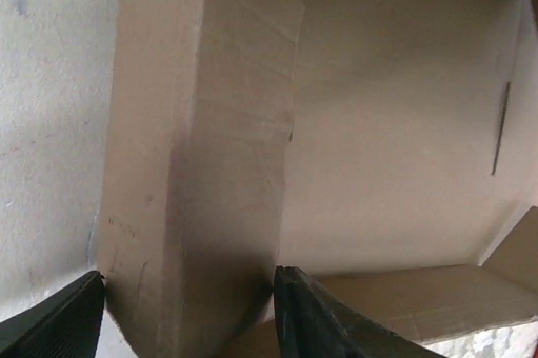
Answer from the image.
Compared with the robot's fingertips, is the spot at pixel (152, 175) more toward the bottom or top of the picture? The spot at pixel (152, 175) is closer to the top edge than the robot's fingertips.
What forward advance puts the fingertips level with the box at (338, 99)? The box at (338, 99): 9.7 centimeters.
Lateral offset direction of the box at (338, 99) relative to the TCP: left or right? right
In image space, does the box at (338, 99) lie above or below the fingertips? In the 2D image, the box at (338, 99) is above the fingertips.
